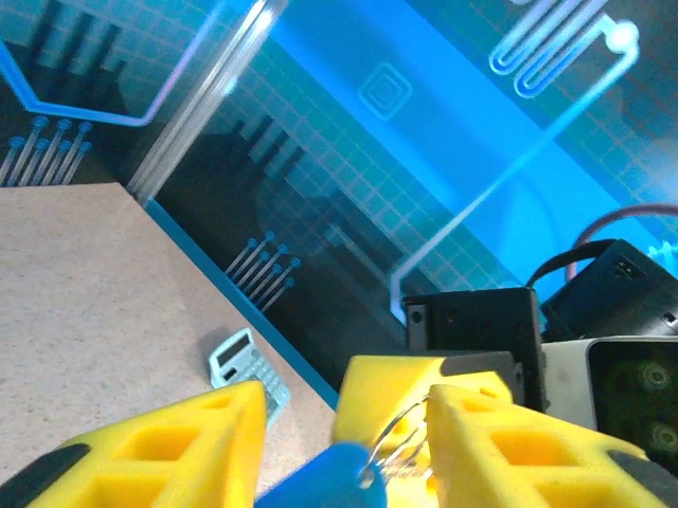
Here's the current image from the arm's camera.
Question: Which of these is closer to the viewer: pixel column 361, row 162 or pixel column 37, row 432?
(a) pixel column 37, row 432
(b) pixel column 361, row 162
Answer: a

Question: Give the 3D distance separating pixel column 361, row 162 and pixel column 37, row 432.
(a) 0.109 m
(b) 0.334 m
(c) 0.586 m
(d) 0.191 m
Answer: c

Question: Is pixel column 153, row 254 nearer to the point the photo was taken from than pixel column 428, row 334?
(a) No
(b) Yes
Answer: a

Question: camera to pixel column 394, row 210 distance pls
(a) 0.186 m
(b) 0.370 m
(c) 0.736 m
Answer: c

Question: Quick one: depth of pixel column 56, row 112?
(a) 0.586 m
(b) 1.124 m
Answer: a

